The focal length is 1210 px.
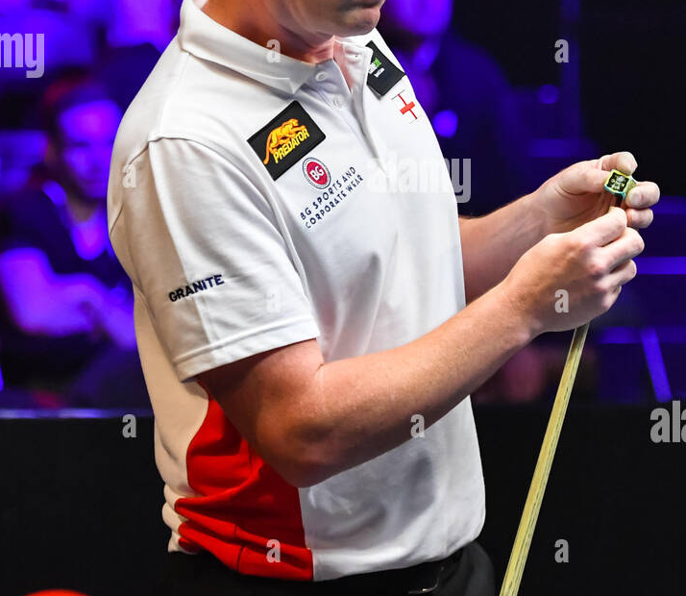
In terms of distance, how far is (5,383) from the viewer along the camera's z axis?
118 inches

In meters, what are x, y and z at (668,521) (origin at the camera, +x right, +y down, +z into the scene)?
(0.80, 0.55, 3.00)

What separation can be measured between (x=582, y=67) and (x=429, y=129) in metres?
1.30

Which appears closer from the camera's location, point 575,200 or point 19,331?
point 575,200

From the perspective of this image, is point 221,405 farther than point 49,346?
No

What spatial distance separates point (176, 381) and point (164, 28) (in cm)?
150

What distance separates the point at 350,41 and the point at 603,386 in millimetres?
1544

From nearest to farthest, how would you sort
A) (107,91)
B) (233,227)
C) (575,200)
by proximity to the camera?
(233,227) < (575,200) < (107,91)

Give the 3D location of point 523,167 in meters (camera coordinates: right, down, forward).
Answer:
(0.45, -0.33, 3.01)

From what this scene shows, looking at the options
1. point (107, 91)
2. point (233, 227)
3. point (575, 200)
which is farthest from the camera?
point (107, 91)

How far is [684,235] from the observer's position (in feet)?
9.83

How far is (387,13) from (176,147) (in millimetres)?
1608

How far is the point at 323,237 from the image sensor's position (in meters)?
1.54

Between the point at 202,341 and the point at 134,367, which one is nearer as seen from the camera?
the point at 202,341

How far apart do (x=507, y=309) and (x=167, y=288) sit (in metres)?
0.42

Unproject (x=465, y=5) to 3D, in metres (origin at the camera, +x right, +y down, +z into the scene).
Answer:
(0.30, -0.72, 2.94)

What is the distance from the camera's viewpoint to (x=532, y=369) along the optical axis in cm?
302

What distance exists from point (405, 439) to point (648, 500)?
5.43 ft

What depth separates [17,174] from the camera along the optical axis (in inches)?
116

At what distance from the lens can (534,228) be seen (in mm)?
1870

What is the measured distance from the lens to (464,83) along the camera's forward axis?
2.97 m

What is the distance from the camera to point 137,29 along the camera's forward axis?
2.92 m

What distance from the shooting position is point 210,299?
4.77 ft
